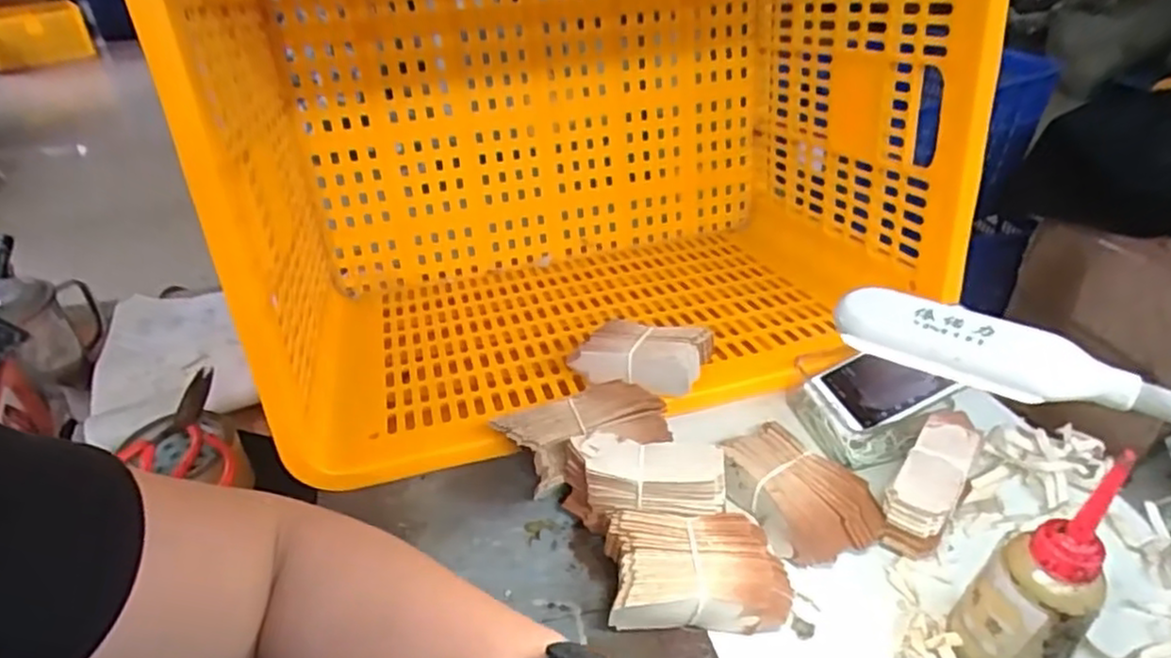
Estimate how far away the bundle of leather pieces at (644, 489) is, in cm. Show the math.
Edge pixels: (568, 481), (725, 481)
Real size: about 11.5 cm
Size in the image = 725 - 568 = 157 px
Focal length: about 700 px
Distance from the camera = focal length * real size / size in the image = 700 * 11.5 / 157 = 51.3 cm
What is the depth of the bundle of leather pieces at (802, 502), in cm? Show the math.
Edge pixels: (756, 426), (860, 550)
Real size: about 12.3 cm
Size in the image = sqrt((860 - 756)^2 + (550 - 426)^2) = 162 px
Distance from the camera = focal length * real size / size in the image = 700 * 12.3 / 162 = 53.1 cm
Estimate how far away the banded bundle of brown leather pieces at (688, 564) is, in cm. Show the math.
Edge pixels: (617, 586), (792, 588)
Real size: about 12.0 cm
Size in the image = sqrt((792 - 617)^2 + (588 - 586)^2) = 175 px
Distance from the camera = focal length * real size / size in the image = 700 * 12.0 / 175 = 48.0 cm
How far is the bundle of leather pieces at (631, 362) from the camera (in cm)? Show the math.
Edge pixels: (573, 352), (704, 363)
Real size: about 11.9 cm
Size in the image = sqrt((704 - 573)^2 + (363 - 352)^2) = 131 px
Distance from the camera = focal length * real size / size in the image = 700 * 11.9 / 131 = 63.6 cm
